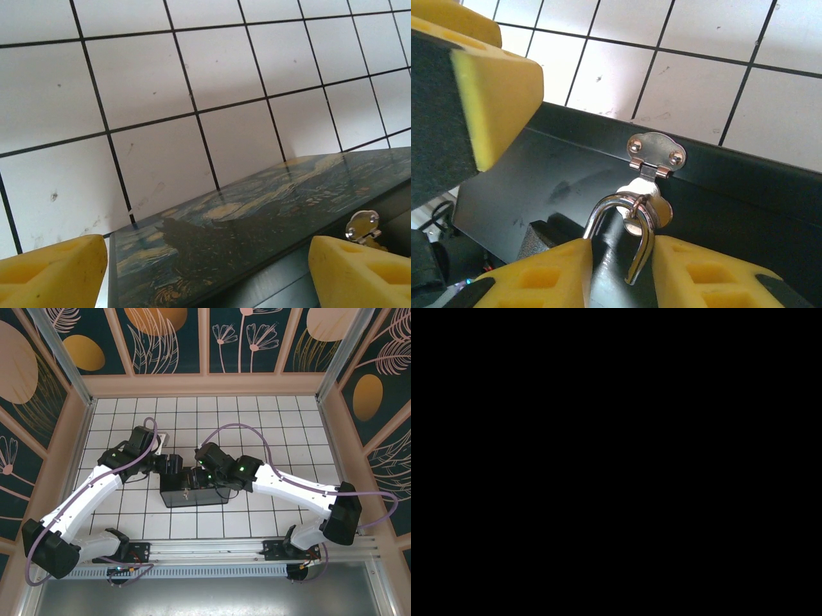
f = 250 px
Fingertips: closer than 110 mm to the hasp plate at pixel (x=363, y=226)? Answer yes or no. yes
